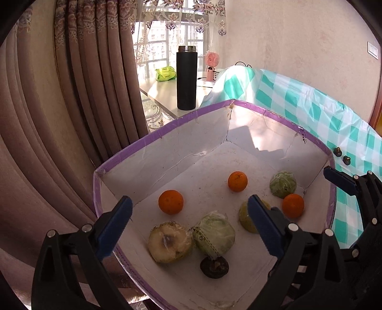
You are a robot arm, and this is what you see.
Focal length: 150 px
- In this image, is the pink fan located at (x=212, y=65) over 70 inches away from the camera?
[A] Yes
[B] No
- [B] No
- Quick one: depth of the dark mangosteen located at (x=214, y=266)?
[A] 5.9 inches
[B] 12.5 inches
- [A] 5.9 inches
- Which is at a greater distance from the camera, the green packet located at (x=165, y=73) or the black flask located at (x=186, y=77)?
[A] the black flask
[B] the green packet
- [B] the green packet
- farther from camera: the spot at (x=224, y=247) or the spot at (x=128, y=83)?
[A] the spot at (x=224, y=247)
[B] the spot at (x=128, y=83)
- [B] the spot at (x=128, y=83)
